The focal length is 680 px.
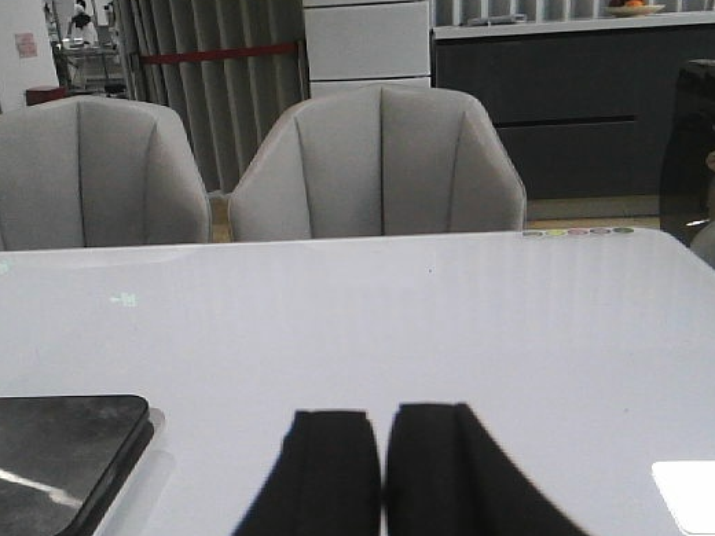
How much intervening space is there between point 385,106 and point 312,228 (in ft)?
0.834

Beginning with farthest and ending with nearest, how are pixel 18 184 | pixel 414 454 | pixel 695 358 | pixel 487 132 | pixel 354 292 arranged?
pixel 18 184 > pixel 487 132 > pixel 354 292 > pixel 695 358 > pixel 414 454

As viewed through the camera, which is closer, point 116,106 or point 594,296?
point 594,296

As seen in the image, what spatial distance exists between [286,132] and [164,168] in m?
0.216

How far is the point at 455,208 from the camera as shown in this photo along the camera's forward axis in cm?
114.2

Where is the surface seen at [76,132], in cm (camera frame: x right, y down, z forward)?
(-50.9, -24.5, 124.3)

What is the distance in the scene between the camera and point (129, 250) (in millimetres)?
902

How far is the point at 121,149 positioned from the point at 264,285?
1.922ft

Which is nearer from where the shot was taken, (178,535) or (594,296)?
(178,535)

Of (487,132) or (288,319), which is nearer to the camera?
(288,319)

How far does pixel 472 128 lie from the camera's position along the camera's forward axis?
1123mm

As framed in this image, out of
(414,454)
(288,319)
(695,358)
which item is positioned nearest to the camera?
(414,454)

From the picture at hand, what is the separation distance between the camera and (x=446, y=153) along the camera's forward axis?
1.151 meters

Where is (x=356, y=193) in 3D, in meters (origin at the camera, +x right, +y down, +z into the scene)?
(-0.001, -0.133, 1.205)

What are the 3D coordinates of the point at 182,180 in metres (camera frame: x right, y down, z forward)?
(-0.290, -0.144, 1.127)

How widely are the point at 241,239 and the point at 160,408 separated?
628mm

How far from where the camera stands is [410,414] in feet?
0.395

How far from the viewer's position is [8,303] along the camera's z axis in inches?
29.58

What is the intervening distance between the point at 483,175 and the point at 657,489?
0.738m

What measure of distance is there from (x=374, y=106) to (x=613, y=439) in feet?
2.845

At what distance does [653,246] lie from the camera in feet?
2.682

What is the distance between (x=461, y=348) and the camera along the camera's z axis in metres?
0.595

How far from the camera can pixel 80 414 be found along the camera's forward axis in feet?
1.481
